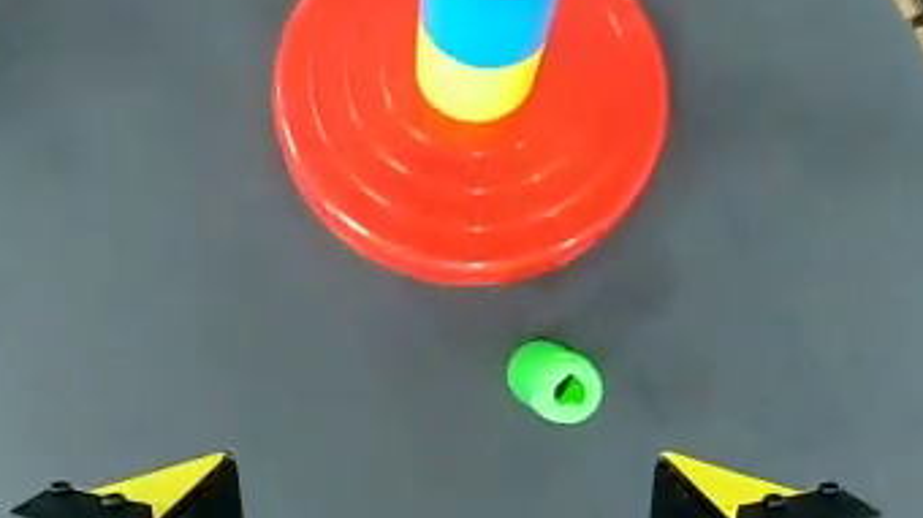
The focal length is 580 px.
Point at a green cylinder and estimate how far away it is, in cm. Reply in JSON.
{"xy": [557, 378], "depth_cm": 18.1}
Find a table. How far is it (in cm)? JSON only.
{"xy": [66, 174], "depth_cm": 23.4}
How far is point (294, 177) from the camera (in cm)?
22.2
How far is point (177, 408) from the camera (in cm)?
22.7
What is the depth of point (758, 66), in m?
0.252
